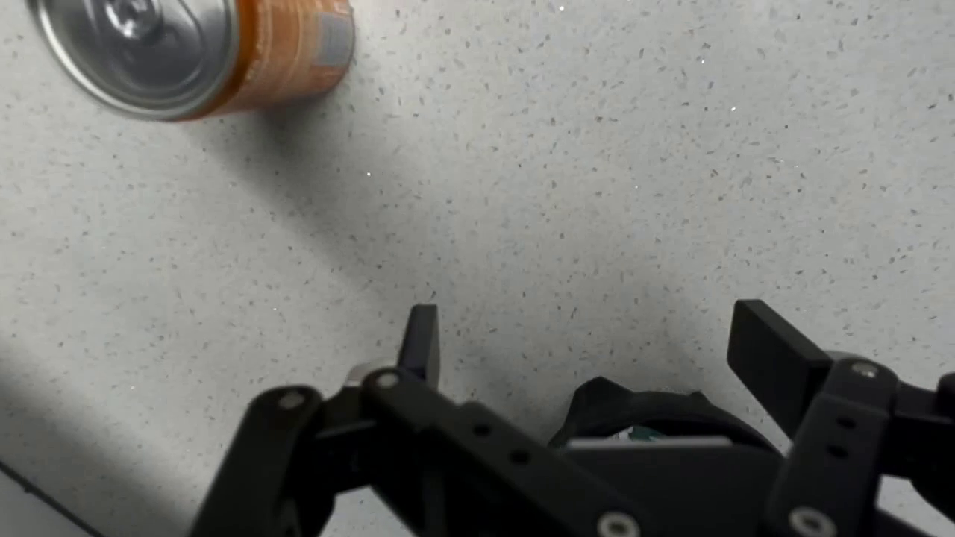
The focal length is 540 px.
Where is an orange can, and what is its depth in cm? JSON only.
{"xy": [174, 60], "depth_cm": 14.1}
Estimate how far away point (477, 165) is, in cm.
24.8
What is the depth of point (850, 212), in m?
0.24
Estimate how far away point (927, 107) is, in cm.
22.8
